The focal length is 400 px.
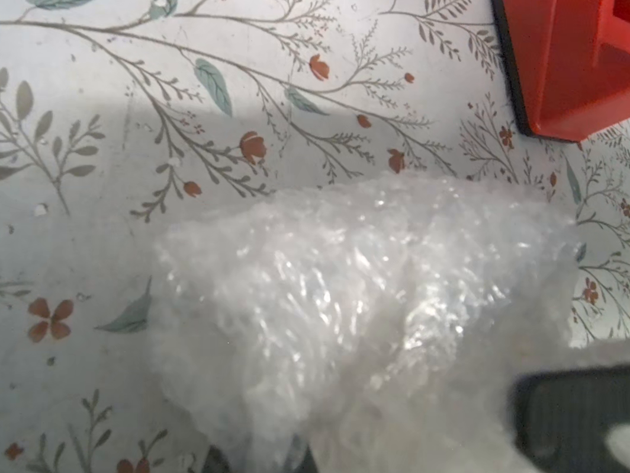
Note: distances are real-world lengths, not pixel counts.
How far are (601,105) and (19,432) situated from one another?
0.294m

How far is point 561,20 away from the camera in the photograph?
0.794 ft

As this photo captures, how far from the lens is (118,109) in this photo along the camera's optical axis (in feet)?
0.407

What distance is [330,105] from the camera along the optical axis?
0.179 m

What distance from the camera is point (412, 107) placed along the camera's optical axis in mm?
211

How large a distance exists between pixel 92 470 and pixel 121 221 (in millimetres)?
67

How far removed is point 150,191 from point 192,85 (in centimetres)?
4.3

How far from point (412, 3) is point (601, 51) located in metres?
0.103

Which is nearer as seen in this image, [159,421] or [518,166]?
[159,421]

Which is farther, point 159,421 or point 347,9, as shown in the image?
point 347,9

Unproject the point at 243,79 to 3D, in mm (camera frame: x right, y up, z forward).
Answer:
(-29, 60, 154)

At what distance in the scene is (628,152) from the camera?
35.0cm

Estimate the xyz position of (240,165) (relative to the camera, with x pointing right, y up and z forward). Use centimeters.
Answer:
(-2.9, 2.6, 14.9)

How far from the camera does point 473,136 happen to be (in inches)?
9.32

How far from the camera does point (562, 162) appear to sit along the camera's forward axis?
0.949 feet

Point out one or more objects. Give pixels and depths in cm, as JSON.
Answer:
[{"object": "red tape dispenser", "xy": [569, 3], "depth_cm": 23.8}]

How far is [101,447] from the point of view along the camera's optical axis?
4.39 inches

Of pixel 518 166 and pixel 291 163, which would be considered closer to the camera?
pixel 291 163
